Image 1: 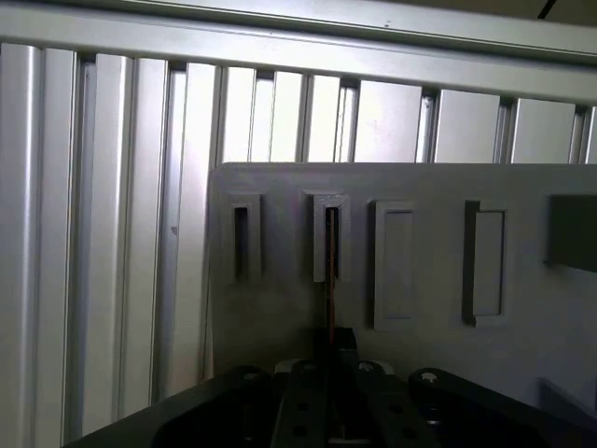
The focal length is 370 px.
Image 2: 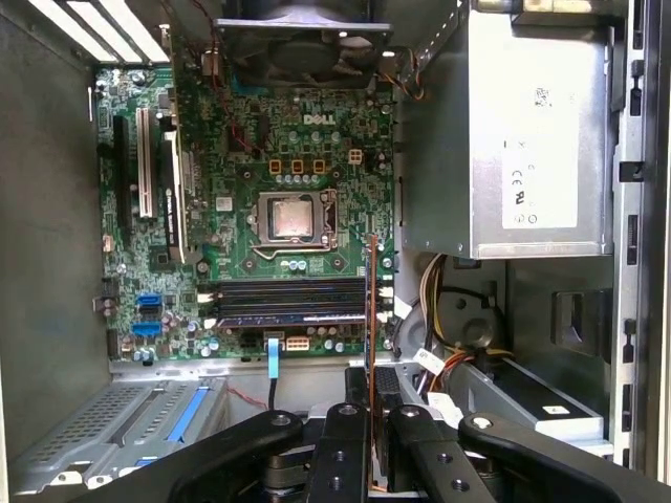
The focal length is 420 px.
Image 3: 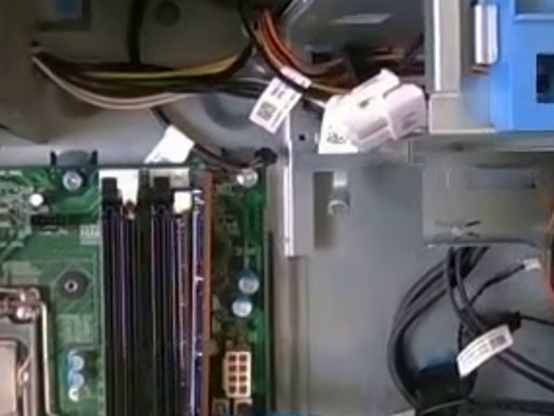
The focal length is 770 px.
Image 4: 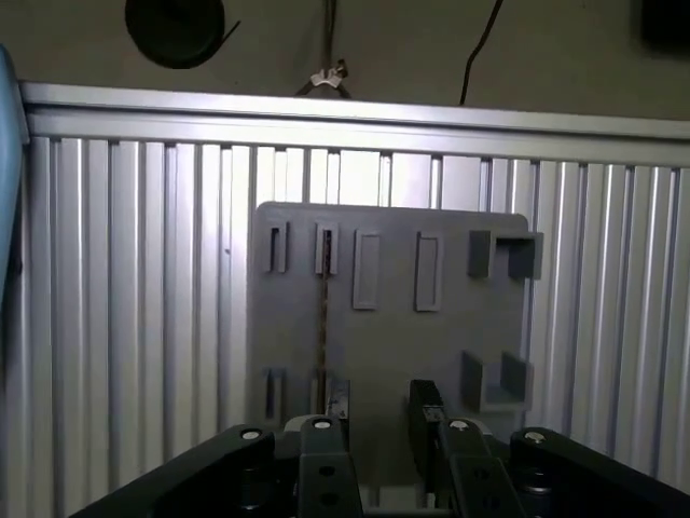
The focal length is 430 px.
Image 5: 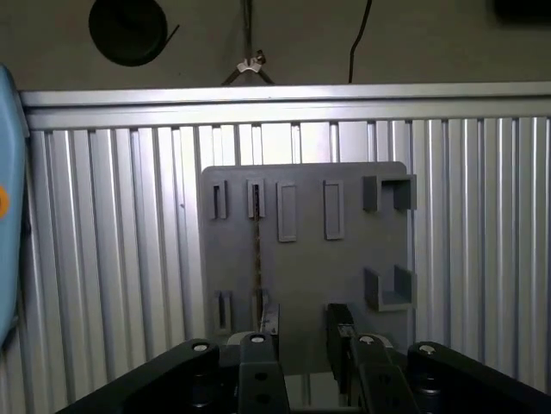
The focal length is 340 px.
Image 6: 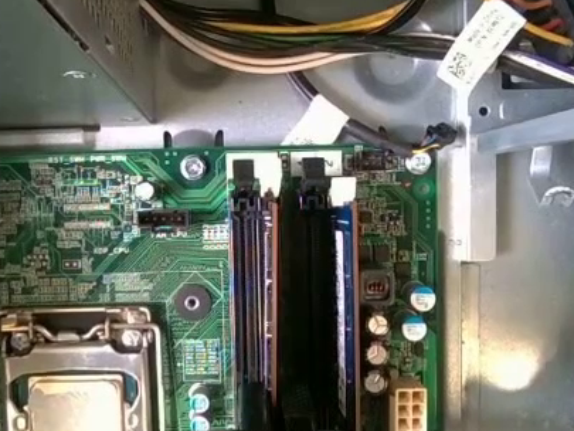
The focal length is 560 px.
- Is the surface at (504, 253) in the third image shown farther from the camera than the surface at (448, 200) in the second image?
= Yes.
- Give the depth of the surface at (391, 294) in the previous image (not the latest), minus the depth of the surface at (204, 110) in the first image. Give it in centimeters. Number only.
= 17.4
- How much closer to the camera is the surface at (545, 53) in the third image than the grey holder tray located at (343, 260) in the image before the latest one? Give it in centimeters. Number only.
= 16.8
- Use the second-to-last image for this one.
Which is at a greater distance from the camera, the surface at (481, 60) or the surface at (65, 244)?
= surface at (481, 60)
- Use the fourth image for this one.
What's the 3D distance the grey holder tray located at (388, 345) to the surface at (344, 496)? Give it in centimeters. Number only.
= 24.4
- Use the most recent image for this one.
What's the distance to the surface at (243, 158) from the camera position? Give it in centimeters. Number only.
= 16.9
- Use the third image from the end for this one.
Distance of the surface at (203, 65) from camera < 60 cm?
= No.
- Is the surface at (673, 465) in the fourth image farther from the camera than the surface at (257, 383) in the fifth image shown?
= Yes.
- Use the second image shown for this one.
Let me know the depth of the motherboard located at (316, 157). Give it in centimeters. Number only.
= 35.2
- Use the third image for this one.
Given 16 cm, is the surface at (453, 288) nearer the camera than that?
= No.
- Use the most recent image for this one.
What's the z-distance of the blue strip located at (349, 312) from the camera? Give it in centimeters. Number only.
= 15.3
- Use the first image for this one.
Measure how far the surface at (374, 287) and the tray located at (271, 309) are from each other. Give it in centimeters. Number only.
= 4.7
